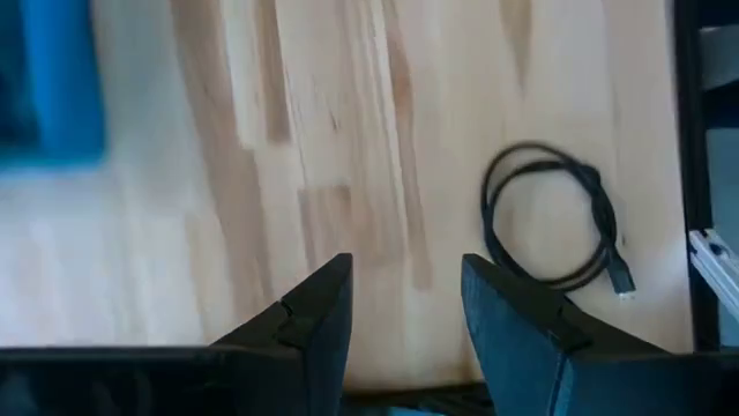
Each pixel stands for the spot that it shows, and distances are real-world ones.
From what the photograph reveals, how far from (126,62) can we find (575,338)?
383 mm

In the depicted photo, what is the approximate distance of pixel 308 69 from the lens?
0.316 metres

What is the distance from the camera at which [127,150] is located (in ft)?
1.049

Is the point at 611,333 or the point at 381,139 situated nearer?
the point at 611,333

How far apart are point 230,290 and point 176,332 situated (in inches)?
2.41

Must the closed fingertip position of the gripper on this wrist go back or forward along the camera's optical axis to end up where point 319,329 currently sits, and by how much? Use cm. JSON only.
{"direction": "back", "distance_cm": 4.3}

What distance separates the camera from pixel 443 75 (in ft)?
1.035

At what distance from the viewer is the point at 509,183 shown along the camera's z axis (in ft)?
1.045

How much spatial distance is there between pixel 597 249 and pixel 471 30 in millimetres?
214

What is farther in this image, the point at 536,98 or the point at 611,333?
the point at 536,98

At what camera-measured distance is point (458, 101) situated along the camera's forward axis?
31.6 cm

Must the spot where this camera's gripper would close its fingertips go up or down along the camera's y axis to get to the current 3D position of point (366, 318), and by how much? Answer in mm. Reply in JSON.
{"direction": "down", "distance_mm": 73}

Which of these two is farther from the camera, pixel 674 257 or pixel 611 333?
pixel 674 257

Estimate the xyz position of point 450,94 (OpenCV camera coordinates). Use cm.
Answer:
(6.7, -9.9, 31.6)

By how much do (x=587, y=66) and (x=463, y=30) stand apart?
10.9cm

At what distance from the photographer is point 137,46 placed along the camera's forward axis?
31.6 centimetres

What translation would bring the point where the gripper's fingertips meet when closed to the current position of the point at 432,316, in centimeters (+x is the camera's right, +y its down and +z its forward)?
(4.2, 7.1, 21.4)

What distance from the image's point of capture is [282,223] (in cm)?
32.1

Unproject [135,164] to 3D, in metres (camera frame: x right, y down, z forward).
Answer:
(-0.204, -0.040, 0.320)

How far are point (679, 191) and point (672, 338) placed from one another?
5.02 inches

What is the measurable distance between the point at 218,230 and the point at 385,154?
15.7cm

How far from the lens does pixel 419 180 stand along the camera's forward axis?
31.9cm

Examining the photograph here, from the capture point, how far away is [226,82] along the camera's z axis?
1.040 feet

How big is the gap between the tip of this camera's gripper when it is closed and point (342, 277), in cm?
2.9

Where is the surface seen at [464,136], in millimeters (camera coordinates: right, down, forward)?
(79, -63, 317)
